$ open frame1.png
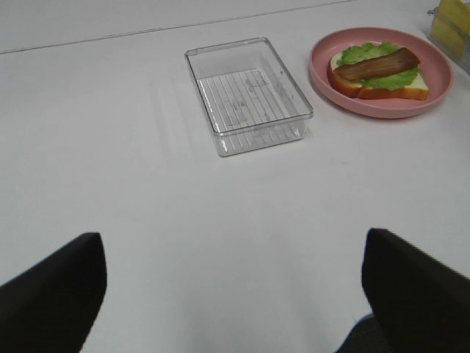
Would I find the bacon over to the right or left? right
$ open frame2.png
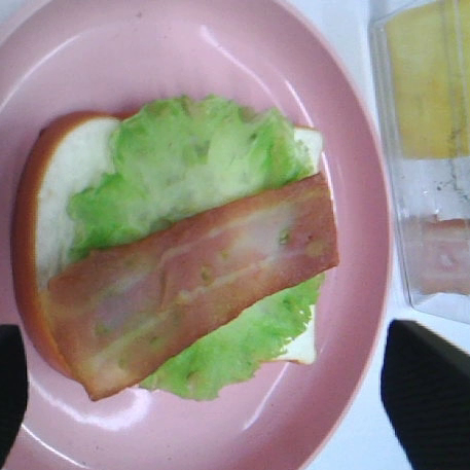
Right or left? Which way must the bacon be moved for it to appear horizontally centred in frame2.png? right
